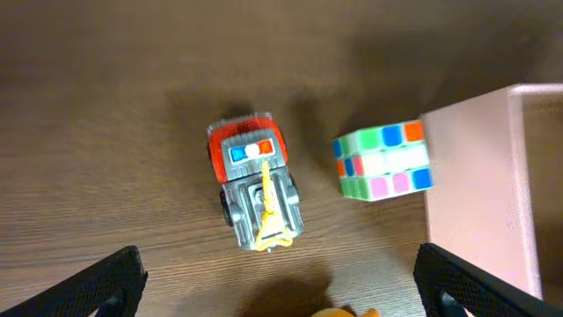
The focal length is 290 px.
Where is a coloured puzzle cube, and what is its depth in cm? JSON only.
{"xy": [380, 152], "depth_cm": 22.7}
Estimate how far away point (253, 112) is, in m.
0.271
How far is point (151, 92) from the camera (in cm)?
25.8
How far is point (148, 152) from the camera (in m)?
0.254
